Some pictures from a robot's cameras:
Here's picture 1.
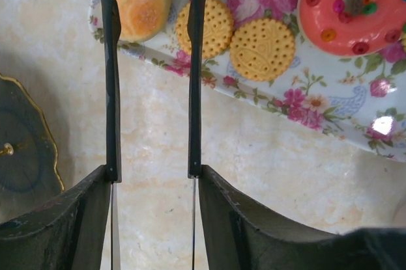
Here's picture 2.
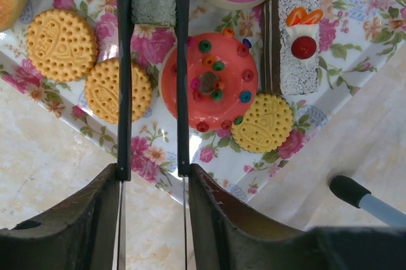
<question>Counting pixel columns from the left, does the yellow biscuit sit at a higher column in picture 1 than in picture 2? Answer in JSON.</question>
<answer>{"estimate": "yes"}</answer>
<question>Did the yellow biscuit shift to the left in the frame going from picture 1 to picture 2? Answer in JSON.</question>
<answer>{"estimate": "yes"}</answer>
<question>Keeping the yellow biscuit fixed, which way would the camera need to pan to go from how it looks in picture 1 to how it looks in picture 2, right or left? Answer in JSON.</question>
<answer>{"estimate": "right"}</answer>
